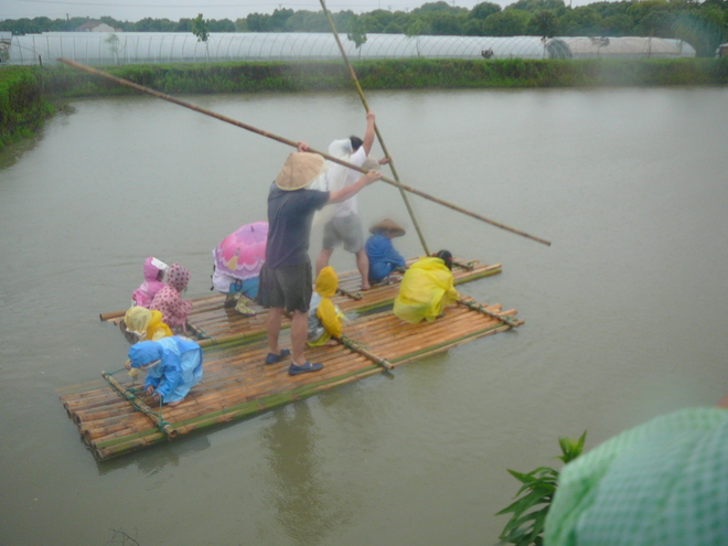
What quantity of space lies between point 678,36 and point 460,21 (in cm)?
1147

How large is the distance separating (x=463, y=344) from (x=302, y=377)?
1190 mm

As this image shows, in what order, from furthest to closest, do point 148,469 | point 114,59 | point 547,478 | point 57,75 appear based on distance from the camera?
1. point 114,59
2. point 57,75
3. point 148,469
4. point 547,478

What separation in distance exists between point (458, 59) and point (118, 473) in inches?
926

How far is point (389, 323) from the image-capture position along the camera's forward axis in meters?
4.67

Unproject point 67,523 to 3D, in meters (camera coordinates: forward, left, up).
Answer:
(2.79, 1.23, -1.04)

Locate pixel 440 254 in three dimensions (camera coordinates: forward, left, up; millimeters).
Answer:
(4953, -567, 139)

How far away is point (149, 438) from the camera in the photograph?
126 inches

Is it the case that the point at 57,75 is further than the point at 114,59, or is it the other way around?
the point at 114,59

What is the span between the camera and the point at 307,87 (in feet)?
64.8

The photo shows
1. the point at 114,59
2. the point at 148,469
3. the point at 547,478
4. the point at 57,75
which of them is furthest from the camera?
the point at 114,59

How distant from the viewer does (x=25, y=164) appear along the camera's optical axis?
9.87m

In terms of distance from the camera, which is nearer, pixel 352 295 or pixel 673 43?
pixel 352 295

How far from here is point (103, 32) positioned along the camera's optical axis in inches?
933

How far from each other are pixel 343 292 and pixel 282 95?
14740 millimetres

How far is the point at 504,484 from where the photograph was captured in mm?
3100

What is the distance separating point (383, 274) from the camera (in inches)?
208

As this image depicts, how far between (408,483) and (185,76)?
1804 cm

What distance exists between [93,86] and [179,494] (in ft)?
57.1

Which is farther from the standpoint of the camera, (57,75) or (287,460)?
(57,75)

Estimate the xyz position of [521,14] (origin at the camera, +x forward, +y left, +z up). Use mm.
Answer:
(33062, -7761, 12745)

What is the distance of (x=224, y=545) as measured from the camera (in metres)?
2.69

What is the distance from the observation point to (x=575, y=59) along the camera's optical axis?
2664 centimetres
